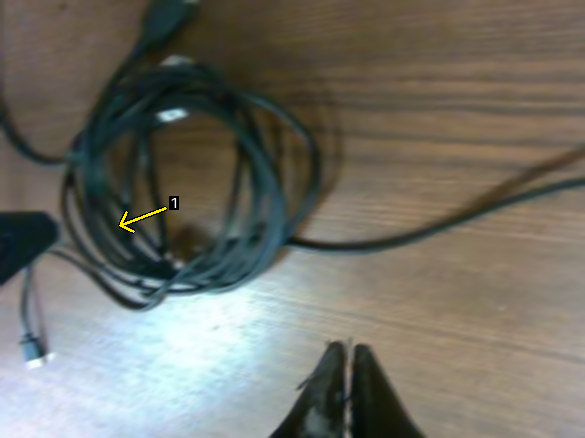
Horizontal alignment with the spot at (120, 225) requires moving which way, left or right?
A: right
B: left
B
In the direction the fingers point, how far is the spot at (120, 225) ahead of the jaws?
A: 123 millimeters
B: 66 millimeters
A
